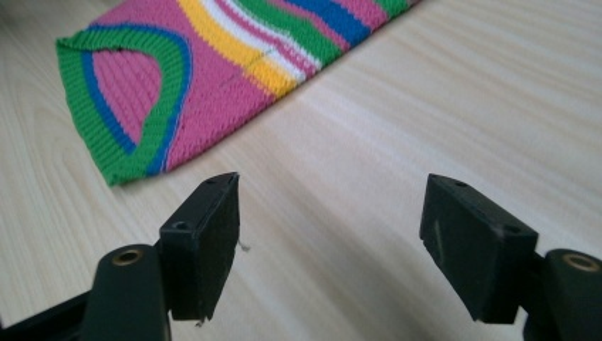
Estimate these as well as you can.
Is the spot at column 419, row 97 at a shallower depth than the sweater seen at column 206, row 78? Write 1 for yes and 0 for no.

1

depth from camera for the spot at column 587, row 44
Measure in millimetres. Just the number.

143

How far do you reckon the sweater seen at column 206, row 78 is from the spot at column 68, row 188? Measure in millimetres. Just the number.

103

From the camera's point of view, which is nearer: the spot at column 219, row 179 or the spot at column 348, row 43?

spot at column 219, row 179

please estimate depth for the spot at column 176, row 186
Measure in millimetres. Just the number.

162

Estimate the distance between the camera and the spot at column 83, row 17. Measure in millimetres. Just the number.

249

